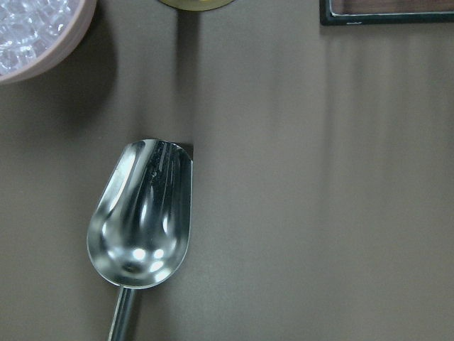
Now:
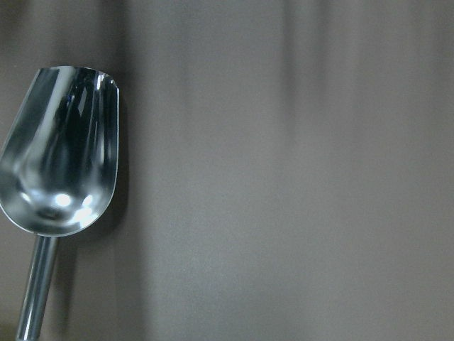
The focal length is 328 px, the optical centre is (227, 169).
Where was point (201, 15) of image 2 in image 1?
[257, 98]
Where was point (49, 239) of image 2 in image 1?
[129, 290]
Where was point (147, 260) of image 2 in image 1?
[202, 305]
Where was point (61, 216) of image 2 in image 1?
[139, 269]
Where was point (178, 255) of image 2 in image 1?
[229, 300]
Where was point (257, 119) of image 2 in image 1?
[300, 183]
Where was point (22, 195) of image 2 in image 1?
[107, 251]
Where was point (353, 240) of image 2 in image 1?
[380, 286]
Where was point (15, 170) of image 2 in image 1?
[103, 230]
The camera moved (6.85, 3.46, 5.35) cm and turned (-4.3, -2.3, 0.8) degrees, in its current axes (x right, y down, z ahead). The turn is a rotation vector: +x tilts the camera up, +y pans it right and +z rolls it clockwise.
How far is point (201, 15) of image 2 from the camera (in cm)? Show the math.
Same point in image 1: (257, 98)
Lens distortion: small
Without the rotation = (257, 98) rotated by (4.3, 2.3, -0.8) degrees = (270, 71)
Parallax in x = 270 - 201 = 69 px
Pixels from centre = 270 - 227 = 43 px
Depth = (focal length × move right - pixels from centre × move ahead) / parallax = (328 × 6.85 - 43 × 5.35) / 69 = (2246.8 - 230.05) / 69 = 2016.75 / 69 = 29.2 cm
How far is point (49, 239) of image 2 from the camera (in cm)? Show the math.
Same point in image 1: (129, 290)
Lens distortion: small
Without the rotation = (129, 290) rotated by (4.3, 2.3, -0.8) degrees = (147, 263)
Parallax in x = 147 - 49 = 98 px
Pixels from centre = 147 - 227 = -80 px
Depth = (focal length × move right - pixels from centre × move ahead) / parallax = (328 × 6.85 - (-80) × 5.35) / 98 = (2246.8 - (-428)) / 98 = 2674.8 / 98 = 27.3 cm
